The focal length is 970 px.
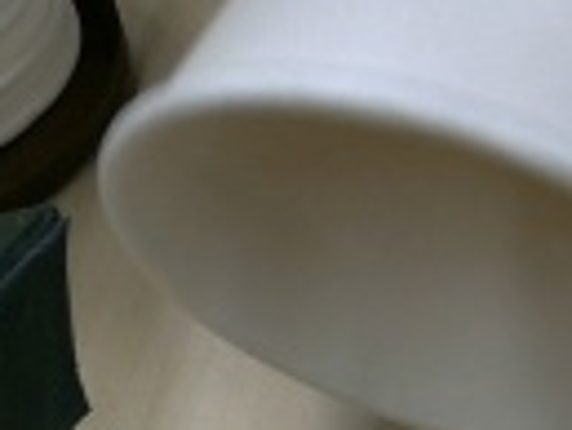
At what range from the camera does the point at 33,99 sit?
22.1 centimetres

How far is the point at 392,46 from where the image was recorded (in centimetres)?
8.8

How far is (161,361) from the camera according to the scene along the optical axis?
201 millimetres

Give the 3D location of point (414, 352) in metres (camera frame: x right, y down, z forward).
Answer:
(0.019, 0.020, 0.138)

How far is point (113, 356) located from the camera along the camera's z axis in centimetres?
20.2

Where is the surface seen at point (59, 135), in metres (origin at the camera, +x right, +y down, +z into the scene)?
(-0.051, -0.018, 0.224)

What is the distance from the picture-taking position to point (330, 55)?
0.089m

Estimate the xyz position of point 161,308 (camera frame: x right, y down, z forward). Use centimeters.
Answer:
(-2.6, 2.0, 20.8)

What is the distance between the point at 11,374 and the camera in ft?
0.284

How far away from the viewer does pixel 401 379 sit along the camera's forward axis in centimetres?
13.7

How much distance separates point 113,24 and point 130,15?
0.017m

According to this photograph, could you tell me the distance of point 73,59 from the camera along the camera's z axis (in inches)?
9.19

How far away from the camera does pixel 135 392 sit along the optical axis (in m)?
0.197
